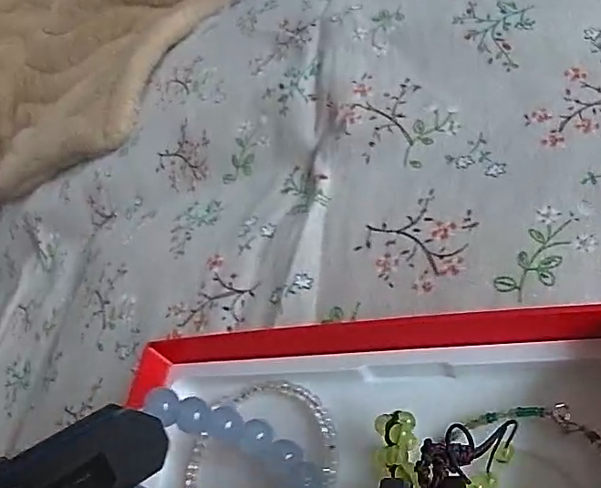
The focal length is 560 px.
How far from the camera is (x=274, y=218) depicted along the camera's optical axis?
307 mm

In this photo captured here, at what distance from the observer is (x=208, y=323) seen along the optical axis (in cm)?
28.2

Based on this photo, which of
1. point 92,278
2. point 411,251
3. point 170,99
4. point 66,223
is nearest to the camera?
point 411,251

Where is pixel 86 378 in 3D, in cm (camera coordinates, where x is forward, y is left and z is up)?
(32.1, 13.4, -7.5)

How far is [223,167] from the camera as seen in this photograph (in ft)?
1.243

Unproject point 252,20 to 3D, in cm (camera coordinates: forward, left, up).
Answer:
(43.3, 4.6, 18.2)

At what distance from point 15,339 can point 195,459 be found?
13.57 inches

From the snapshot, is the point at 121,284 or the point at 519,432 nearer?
the point at 519,432

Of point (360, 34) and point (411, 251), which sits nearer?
point (411, 251)

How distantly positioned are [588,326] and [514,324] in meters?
0.021

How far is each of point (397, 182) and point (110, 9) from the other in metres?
0.471

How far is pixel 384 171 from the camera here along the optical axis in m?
0.287

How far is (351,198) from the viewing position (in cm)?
28.7

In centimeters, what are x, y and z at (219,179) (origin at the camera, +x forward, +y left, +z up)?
(38.1, 5.6, 4.5)

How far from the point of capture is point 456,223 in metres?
0.241

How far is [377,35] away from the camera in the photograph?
32.8 cm

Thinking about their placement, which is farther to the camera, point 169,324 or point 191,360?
point 169,324

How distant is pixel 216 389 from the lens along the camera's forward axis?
206 mm

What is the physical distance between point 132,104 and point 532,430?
42.6 centimetres

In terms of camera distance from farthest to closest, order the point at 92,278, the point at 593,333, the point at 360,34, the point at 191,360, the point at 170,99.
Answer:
the point at 170,99 → the point at 92,278 → the point at 360,34 → the point at 191,360 → the point at 593,333

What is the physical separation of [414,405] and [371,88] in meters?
0.206

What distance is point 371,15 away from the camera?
33.9cm

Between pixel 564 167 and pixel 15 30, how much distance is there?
72.4 centimetres
